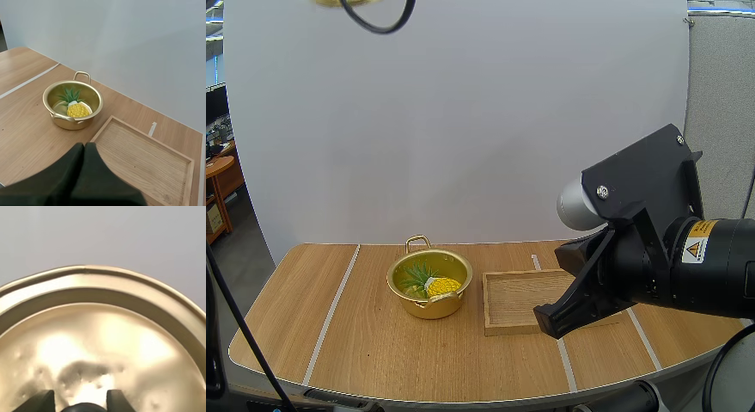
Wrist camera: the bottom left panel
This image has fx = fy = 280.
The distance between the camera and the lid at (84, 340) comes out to 15 cm.
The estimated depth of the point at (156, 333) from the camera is 15 cm.
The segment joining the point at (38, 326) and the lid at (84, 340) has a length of 3 cm.
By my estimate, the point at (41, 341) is 15 cm from the camera.
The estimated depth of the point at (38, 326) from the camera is 15 cm.
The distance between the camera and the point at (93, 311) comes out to 15 cm.
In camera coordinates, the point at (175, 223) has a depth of 33 cm.
